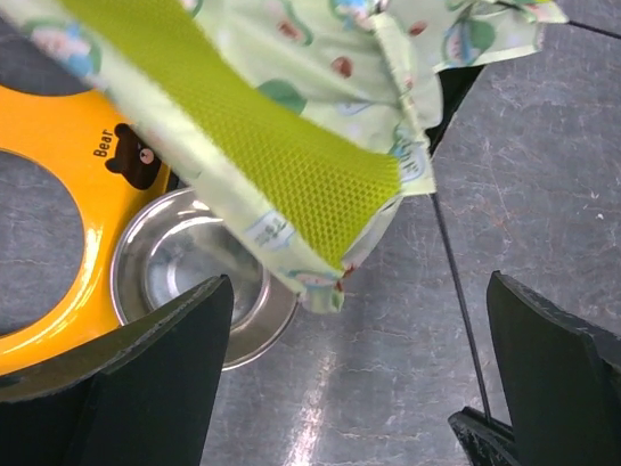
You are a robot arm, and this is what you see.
The point at (289, 334) has a depth from the camera of 430 millimeters.
In this image, the depth of the point at (582, 244) is roughly 509 millimeters.
From the lens, the point at (372, 451) is about 439 millimeters away.
The point at (115, 379) is at a depth of 83 millimeters.
Judging by eye, the point at (534, 212) is 496 millimeters from the camera.
The real-world distance between the point at (534, 212) and the point at (289, 334) is approximately 284 millimeters.
The point at (483, 251) is at a depth of 479 millimeters.
